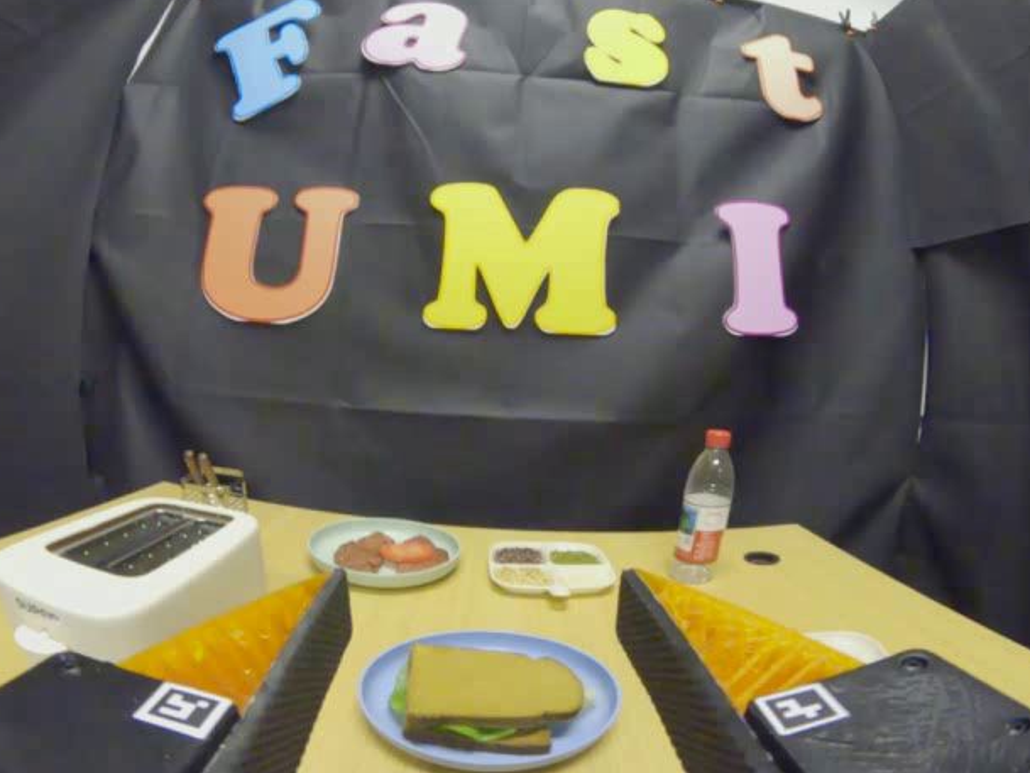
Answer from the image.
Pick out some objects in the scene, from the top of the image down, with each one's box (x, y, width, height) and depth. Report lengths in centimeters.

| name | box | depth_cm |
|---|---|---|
| yellow letter M | [423, 183, 196, 154] | 102.0 |
| orange letter U | [201, 186, 159, 139] | 94.8 |
| plastic bottle | [668, 428, 66, 156] | 61.8 |
| white divided tray | [487, 540, 130, 55] | 61.4 |
| blue plate | [359, 631, 262, 142] | 34.0 |
| sandwich | [391, 643, 194, 113] | 28.8 |

